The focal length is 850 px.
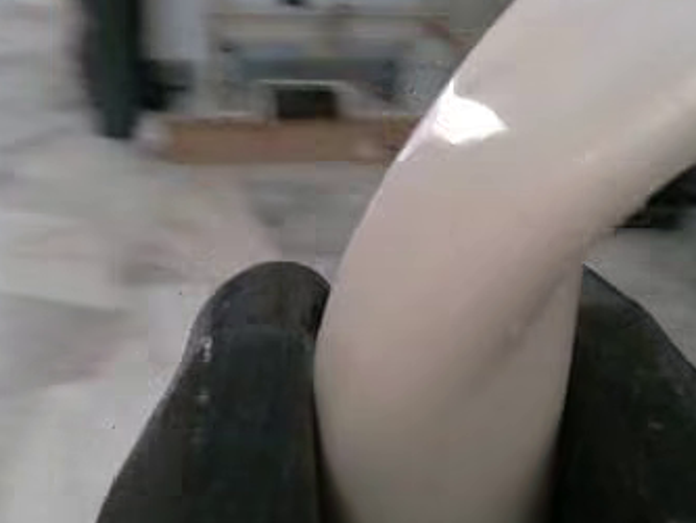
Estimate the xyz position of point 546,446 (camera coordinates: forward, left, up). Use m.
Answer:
(0.065, -0.015, -0.014)

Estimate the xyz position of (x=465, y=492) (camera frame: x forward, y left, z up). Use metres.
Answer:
(0.065, -0.009, -0.018)

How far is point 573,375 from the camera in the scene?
2.68 inches

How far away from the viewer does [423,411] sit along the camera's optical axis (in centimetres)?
6.2

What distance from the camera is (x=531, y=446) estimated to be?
0.07 m

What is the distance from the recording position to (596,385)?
0.217 ft

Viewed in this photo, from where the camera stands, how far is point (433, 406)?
2.43 inches

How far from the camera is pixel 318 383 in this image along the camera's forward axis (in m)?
0.07

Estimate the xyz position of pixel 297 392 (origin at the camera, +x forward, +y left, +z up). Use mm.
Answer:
(67, 4, -10)

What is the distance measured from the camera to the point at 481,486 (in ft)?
0.21

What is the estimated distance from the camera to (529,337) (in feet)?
0.20

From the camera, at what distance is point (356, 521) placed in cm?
6.7
